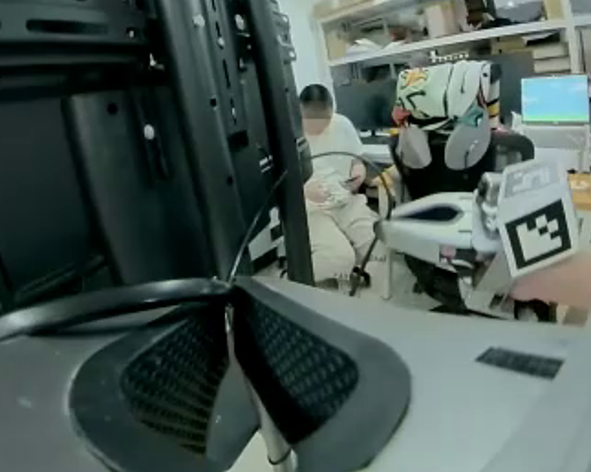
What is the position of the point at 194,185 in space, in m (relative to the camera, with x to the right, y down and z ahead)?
(-0.114, -0.054, 0.301)

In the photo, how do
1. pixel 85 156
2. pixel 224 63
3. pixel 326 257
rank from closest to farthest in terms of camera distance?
pixel 85 156 < pixel 224 63 < pixel 326 257

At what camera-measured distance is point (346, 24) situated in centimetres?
234.7

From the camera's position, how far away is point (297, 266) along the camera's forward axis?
23.43 inches

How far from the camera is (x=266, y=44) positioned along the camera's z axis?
384mm

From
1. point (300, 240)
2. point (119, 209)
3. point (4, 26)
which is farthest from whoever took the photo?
point (300, 240)

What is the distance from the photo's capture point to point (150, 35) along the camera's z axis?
21.6 cm

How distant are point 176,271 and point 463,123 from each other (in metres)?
0.819

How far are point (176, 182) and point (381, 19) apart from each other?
3.145m

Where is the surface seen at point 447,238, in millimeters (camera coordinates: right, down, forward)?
(148, 9, 273)

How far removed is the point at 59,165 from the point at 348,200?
4.941 feet

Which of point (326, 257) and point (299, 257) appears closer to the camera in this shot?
point (299, 257)

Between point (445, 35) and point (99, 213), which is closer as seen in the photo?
point (99, 213)

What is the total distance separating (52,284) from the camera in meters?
0.242

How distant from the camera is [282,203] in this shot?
53.2 cm

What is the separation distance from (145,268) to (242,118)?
0.863 ft

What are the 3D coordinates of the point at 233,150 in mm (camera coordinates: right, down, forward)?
(-109, -149, 470)

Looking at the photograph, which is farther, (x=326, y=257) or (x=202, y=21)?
(x=326, y=257)

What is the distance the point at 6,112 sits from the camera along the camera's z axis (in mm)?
159

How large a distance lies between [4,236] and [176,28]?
0.284 metres

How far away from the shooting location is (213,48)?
308mm

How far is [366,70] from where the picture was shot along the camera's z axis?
2.585m
